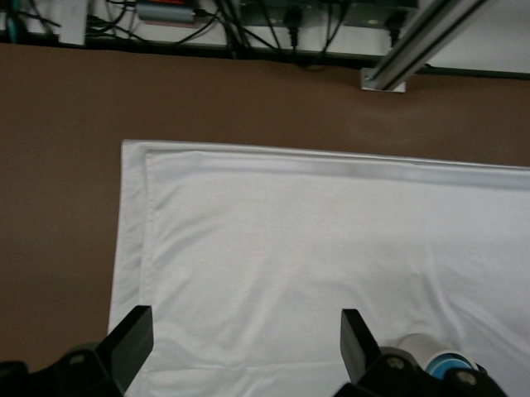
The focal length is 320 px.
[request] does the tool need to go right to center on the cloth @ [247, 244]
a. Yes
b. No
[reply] b. No
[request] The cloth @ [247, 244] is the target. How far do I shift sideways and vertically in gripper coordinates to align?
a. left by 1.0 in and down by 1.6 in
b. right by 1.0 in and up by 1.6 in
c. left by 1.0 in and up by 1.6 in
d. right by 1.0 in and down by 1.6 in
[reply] a. left by 1.0 in and down by 1.6 in
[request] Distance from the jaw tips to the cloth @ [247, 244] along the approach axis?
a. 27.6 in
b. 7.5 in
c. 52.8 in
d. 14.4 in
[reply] d. 14.4 in
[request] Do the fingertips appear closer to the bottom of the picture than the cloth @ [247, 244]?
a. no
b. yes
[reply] b. yes
